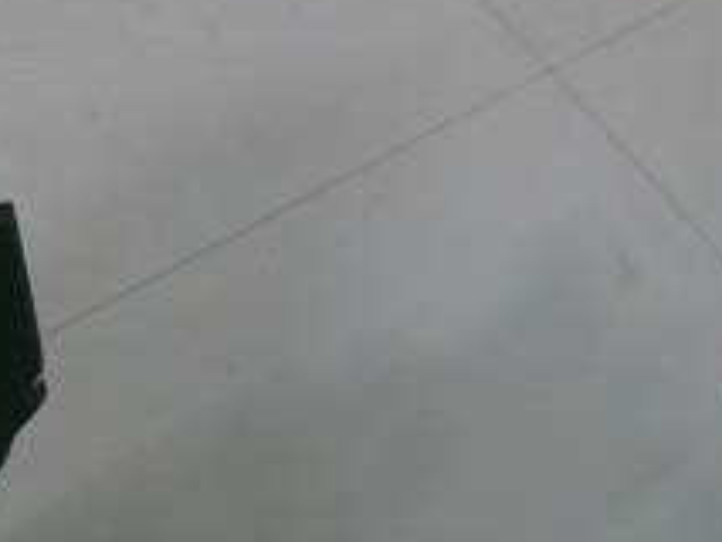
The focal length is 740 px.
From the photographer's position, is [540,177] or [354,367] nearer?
[354,367]

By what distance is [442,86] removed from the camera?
169 mm

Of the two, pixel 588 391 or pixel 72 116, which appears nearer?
pixel 588 391

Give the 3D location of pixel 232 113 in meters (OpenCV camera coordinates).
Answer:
(-0.028, -0.034, 0.162)

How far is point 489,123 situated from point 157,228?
7.5 cm

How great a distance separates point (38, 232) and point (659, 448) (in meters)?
0.126

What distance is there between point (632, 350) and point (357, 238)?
5.8 centimetres

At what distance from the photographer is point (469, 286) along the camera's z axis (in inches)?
5.74

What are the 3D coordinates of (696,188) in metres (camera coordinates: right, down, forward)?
(0.072, -0.018, 0.160)

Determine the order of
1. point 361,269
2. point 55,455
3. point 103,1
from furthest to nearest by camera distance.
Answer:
point 103,1 > point 361,269 > point 55,455

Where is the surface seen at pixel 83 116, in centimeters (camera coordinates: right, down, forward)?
(-6.0, -3.3, 15.9)

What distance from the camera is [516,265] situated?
0.488 ft

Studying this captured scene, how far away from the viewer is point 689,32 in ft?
0.593

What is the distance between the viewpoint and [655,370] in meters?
0.140

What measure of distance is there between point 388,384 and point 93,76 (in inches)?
3.75

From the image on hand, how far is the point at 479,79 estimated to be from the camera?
0.170 metres

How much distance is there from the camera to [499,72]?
0.172m

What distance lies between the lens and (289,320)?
140 millimetres

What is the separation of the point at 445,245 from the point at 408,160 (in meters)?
0.022

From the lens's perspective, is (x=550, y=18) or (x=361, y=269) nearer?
(x=361, y=269)

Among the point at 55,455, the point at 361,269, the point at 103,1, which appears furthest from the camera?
the point at 103,1

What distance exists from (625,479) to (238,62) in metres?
0.119

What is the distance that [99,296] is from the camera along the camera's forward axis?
5.52 inches
